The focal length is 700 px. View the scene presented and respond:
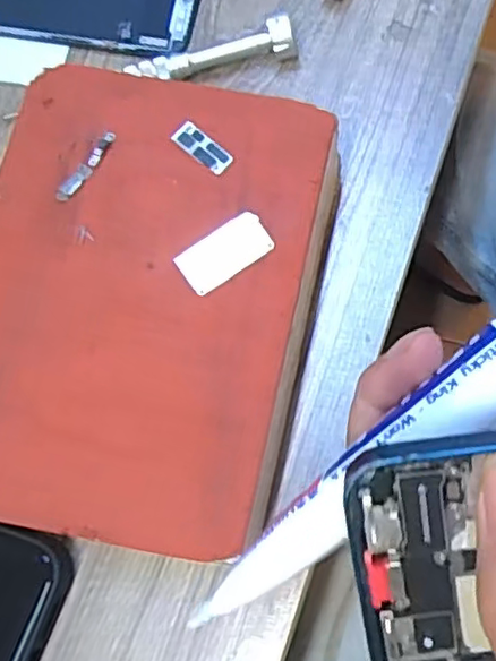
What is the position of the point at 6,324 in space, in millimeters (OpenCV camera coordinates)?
(-78, -3, 247)

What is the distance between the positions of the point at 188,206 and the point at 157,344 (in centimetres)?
5.1

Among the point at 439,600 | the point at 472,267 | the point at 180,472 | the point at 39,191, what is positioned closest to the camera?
the point at 439,600

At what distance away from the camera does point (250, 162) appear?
0.826 feet

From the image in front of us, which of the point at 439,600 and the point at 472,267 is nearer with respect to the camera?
the point at 439,600

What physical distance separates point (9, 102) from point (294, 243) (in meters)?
0.156

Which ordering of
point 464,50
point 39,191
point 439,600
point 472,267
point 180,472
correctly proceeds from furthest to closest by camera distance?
1. point 472,267
2. point 464,50
3. point 39,191
4. point 180,472
5. point 439,600

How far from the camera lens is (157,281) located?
0.246 metres

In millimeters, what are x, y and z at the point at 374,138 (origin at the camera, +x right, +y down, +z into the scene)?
(53, -81, 289)

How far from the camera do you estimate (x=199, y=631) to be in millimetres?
256

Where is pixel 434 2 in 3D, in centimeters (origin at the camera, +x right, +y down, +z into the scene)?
(8.2, -14.6, 29.9)

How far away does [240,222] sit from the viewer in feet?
0.798

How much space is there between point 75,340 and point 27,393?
22mm

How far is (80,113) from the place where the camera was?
0.266 metres

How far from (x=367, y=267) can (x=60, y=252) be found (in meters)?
0.113

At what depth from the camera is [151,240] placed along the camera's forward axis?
25.1 centimetres

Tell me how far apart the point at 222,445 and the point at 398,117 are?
6.19 inches

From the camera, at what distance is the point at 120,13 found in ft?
1.043

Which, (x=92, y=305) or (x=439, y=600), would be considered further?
(x=92, y=305)

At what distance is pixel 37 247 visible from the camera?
253 mm

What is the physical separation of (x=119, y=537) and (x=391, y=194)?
0.164 metres

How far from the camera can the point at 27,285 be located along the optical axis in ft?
0.819

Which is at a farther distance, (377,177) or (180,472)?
(377,177)
